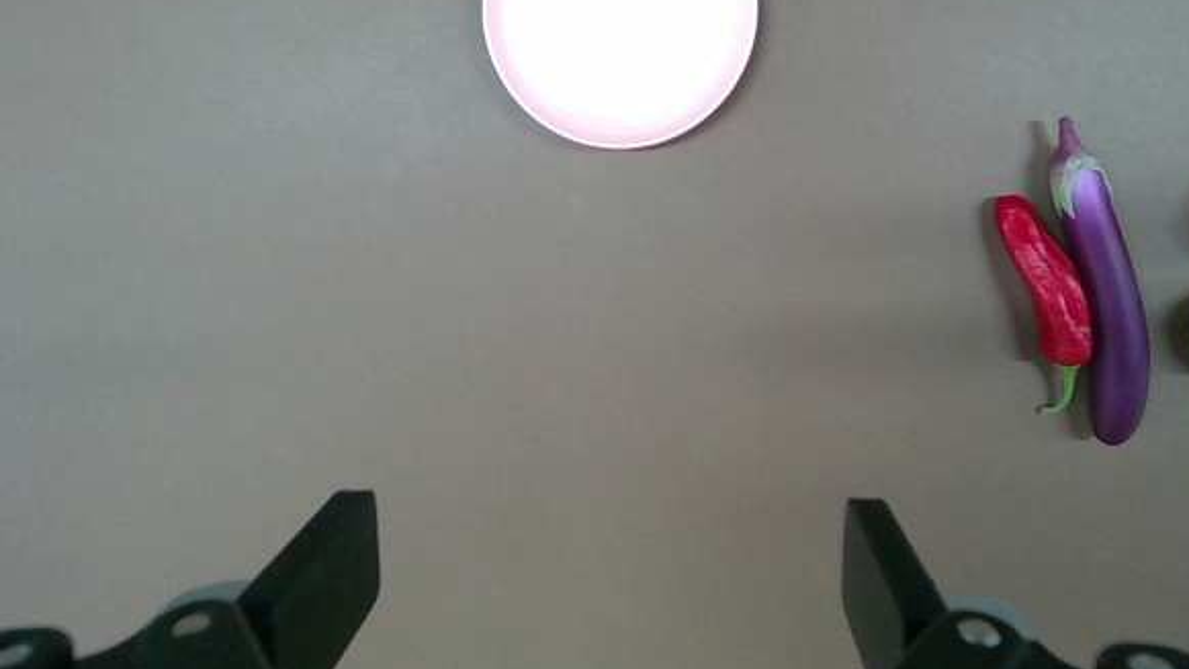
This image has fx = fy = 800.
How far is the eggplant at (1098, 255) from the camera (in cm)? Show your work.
Real size: about 22.3 cm
Edges: (1079, 139), (1129, 436)
Size in pixels = sqrt((1129 - 1079)^2 + (436 - 139)^2) = 301 px
Depth = focal length * real size / size in pixels = 800 * 22.3 / 301 = 59.3 cm
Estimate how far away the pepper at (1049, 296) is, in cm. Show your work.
Real size: about 15.4 cm
Edges: (1025, 198), (1073, 393)
Size in pixels = sqrt((1073 - 1025)^2 + (393 - 198)^2) = 201 px
Depth = focal length * real size / size in pixels = 800 * 15.4 / 201 = 61.3 cm
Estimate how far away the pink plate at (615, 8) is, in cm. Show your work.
Real size: about 19.7 cm
Edges: (483, 8), (756, 8)
Size in pixels = 756 - 483 = 273 px
Depth = focal length * real size / size in pixels = 800 * 19.7 / 273 = 57.7 cm
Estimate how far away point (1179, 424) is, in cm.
61.4
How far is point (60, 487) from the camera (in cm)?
64.6
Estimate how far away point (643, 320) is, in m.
0.61
